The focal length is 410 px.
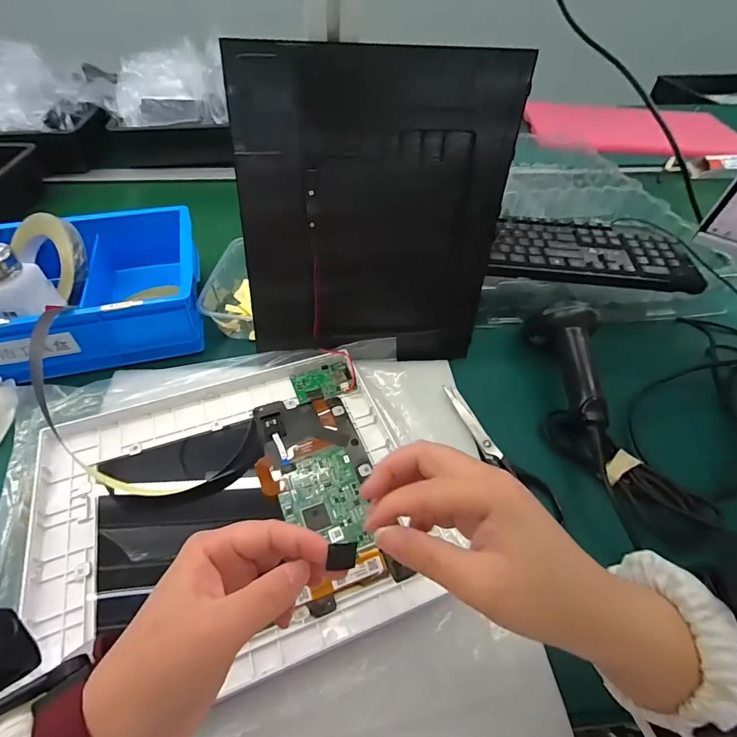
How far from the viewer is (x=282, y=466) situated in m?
0.367

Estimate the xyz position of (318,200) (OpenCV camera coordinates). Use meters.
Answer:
(-0.045, -0.150, 0.361)

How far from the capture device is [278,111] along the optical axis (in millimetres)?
316

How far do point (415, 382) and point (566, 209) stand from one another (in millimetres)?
482

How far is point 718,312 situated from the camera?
577mm

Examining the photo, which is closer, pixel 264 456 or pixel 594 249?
pixel 264 456

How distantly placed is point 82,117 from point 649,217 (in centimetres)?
104.0

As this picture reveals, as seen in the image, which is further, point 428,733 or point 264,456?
point 264,456

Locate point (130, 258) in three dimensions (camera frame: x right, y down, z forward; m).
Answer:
(-0.339, -0.155, 0.558)

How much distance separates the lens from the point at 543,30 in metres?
0.587

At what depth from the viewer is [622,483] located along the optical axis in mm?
397

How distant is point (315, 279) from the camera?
40.6 cm

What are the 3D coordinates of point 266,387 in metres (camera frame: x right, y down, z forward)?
(-0.110, 0.020, 0.433)

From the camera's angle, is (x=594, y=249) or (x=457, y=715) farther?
(x=594, y=249)

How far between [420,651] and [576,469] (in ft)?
0.706

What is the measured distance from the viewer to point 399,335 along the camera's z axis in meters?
0.457

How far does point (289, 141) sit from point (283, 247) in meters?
0.089

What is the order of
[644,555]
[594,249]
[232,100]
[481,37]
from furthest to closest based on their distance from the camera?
[481,37]
[594,249]
[232,100]
[644,555]

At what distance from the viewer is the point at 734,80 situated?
1.616 metres

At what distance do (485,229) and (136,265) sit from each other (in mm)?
478

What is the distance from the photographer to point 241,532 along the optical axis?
0.194 m

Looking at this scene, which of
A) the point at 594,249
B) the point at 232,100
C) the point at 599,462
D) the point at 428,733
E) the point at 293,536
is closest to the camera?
the point at 293,536

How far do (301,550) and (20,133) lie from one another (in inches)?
36.18
